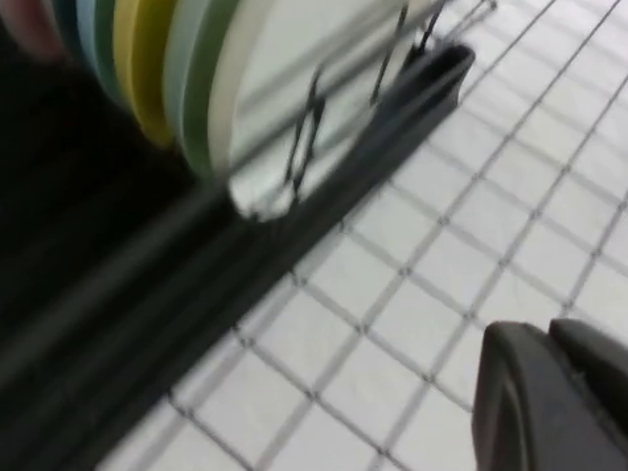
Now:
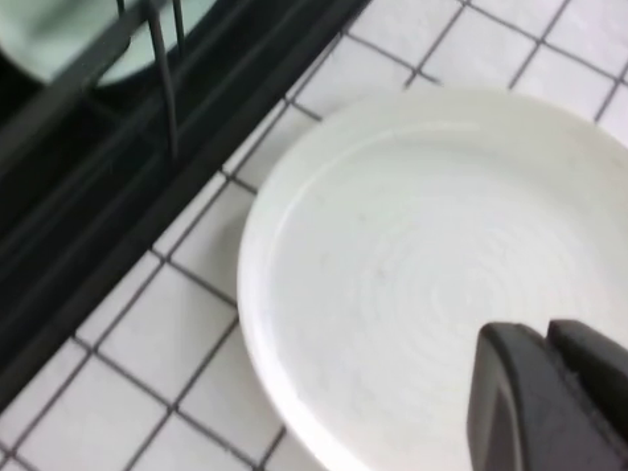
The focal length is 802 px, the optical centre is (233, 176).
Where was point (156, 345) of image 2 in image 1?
[238, 416]
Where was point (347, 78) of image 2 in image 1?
[390, 220]
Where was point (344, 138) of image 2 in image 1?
[393, 264]
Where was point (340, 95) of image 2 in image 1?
[385, 233]
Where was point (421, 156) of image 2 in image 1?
[450, 288]
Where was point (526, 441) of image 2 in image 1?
on the gripper
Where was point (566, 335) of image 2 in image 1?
on the gripper
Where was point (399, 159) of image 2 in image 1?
[434, 288]
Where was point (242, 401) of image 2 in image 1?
out of view
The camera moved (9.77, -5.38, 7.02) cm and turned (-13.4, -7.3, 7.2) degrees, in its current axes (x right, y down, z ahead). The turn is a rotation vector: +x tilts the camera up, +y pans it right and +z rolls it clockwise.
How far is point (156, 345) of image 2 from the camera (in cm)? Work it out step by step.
Match in image 1: (238, 416)
Lens distortion: small
Corrected for the turn = (238, 416) rotated by (13.4, 7.3, -7.2) degrees = (356, 215)
Shift in x = 356 - 156 = 200 px
Pixels from centre = 356 - 233 = 123 px
Depth = (focal length * move right - pixels from centre * move ahead) / shift = (802 * 9.77 - 123 * 7.02) / 200 = (7835.54 - 863.46) / 200 = 6972.08 / 200 = 34.9 cm
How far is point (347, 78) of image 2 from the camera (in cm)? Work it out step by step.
Match in image 1: (390, 220)
Lens distortion: small
Corrected for the turn = (390, 220) rotated by (13.4, 7.3, -7.2) degrees = (496, 1)
Shift in x = 496 - 347 = 149 px
Pixels from centre = 496 - 233 = 263 px
Depth = (focal length * move right - pixels from centre * move ahead) / shift = (802 * 9.77 - 263 * 7.02) / 149 = (7835.54 - 1846.26) / 149 = 5989.28 / 149 = 40.2 cm
